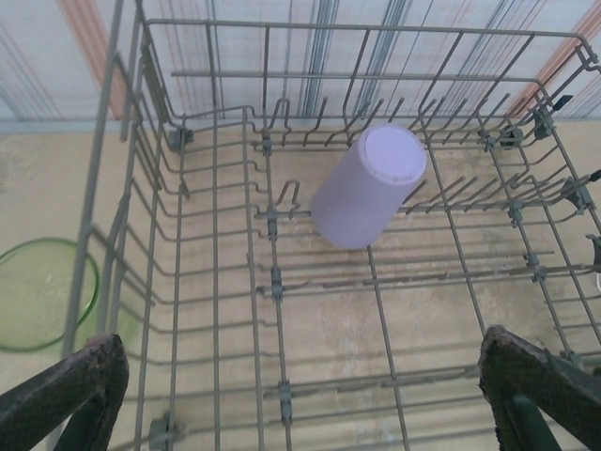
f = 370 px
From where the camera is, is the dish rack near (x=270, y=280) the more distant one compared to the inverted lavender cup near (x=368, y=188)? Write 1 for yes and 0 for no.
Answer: 1
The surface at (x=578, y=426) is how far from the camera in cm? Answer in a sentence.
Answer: From where the picture was taken, the surface at (x=578, y=426) is about 6.3 cm away.
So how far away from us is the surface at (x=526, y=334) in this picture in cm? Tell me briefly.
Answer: The depth at the surface at (x=526, y=334) is 42.5 cm.
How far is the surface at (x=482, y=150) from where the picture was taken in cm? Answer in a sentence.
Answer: In camera coordinates, the surface at (x=482, y=150) has a depth of 54.3 cm.
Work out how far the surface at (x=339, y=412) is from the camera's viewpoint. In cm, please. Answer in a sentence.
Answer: Looking through the camera, the surface at (x=339, y=412) is about 36.9 cm away.
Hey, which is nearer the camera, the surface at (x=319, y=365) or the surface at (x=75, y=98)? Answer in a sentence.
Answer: From the camera's viewpoint, the closer of the surface at (x=319, y=365) and the surface at (x=75, y=98) is the surface at (x=319, y=365).
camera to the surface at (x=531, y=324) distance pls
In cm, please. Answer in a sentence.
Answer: The picture puts the surface at (x=531, y=324) at a depth of 43.1 cm.
